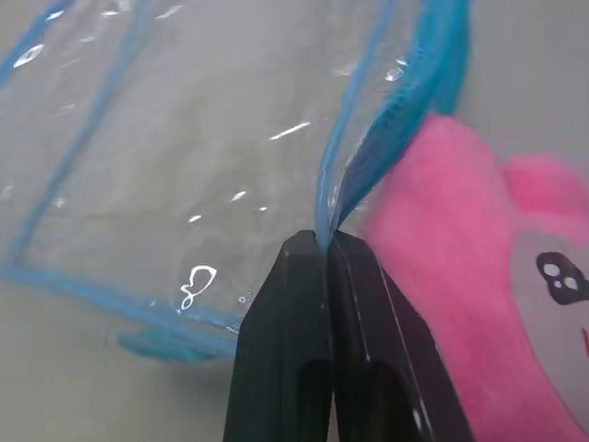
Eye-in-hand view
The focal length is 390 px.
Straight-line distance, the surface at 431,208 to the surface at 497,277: 1.1 inches.
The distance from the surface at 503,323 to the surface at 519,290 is 0.4 inches.
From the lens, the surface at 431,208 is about 4.7 inches away.
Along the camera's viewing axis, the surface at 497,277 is 4.2 inches out.
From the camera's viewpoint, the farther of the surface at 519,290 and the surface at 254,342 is the surface at 519,290.
